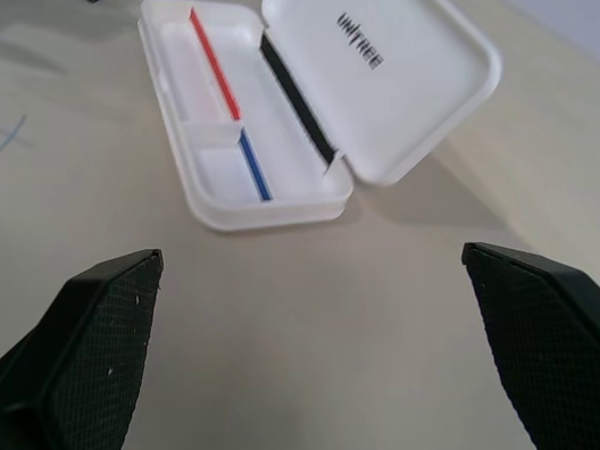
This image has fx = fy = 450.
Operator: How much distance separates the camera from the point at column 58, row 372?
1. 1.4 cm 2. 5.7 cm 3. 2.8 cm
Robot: 2
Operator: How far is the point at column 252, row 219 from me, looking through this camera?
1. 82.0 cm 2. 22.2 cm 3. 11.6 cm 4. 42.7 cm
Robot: 2
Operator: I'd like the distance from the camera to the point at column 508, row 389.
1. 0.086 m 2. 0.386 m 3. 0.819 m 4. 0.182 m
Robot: 1
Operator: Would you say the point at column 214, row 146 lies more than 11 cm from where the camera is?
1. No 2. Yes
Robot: 2
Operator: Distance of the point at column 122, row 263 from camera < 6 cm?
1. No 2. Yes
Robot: 1
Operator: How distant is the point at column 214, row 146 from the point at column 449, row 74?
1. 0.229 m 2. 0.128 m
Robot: 2
